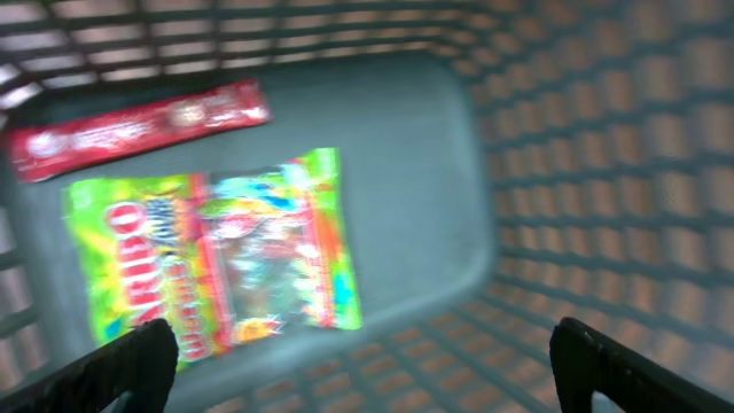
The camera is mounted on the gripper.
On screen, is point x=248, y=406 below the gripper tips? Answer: Yes
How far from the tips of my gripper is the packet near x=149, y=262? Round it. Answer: About 0.21 meters
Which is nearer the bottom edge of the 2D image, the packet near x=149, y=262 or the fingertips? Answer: The fingertips
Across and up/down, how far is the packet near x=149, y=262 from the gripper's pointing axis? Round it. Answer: 0.14 meters left, 0.07 meters down
